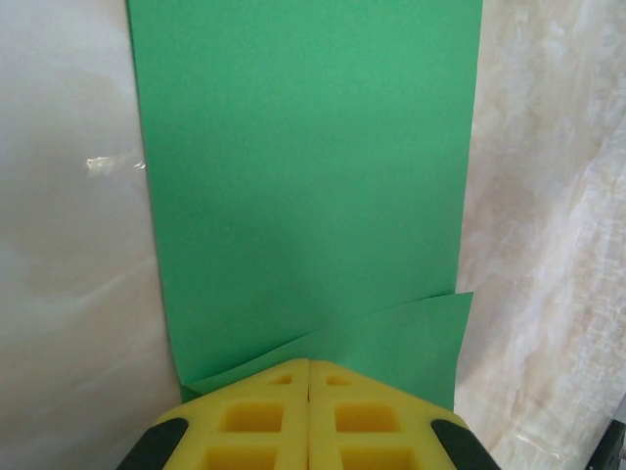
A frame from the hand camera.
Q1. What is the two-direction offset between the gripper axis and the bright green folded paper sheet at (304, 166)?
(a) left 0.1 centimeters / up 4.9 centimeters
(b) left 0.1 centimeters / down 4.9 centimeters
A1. (a)

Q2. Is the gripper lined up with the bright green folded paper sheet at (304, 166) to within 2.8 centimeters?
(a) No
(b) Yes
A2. (a)

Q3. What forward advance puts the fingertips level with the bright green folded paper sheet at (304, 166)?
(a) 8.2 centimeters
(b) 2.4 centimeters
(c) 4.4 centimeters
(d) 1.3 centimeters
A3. (d)

